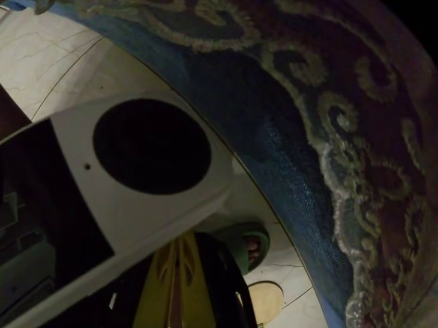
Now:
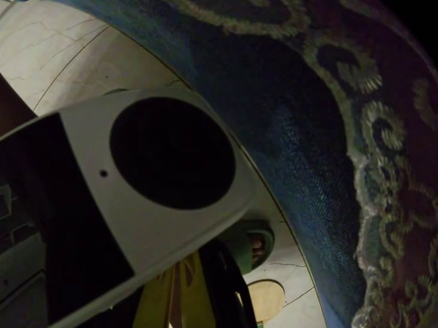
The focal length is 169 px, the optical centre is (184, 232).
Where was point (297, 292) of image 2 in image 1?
[296, 292]
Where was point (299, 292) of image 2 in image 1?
[298, 293]
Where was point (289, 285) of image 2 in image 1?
[287, 285]
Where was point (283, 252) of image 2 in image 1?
[280, 253]
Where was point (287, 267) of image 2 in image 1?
[284, 268]
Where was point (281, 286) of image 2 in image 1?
[279, 287]
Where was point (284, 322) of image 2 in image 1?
[285, 323]
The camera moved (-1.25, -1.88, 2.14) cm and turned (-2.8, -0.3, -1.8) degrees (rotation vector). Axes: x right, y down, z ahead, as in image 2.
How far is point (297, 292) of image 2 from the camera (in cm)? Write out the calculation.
Same point in image 1: (296, 292)
Lens distortion: too large to triangulate
Estimated depth ≈ 95.6 cm
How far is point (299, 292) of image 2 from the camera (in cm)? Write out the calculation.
Same point in image 1: (298, 293)
Lens distortion: too large to triangulate
Estimated depth ≈ 95.7 cm
